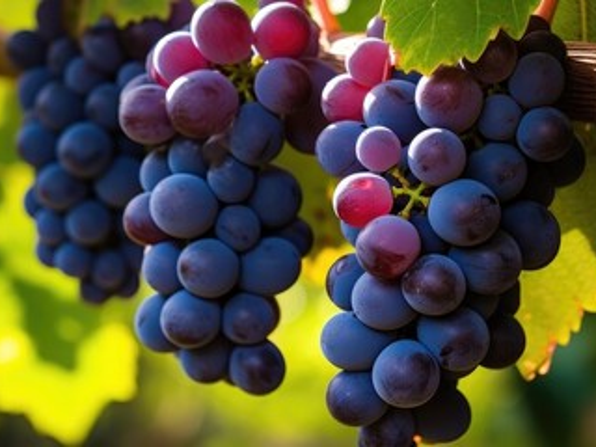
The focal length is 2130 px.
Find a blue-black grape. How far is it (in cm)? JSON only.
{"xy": [405, 373], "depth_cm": 51.6}
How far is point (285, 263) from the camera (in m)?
0.579
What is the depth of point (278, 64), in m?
0.573
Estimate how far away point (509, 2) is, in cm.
53.5
